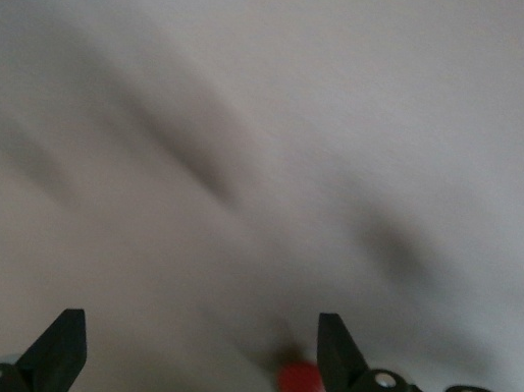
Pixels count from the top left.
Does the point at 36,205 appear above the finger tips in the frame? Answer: Yes.
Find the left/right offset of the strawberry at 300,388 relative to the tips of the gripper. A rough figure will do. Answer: Around 0.06 m to the right.
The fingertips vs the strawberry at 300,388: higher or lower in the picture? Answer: In the picture, the fingertips appear higher than the strawberry at 300,388.
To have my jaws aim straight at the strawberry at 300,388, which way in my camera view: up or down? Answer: Head down to aim at the strawberry at 300,388.
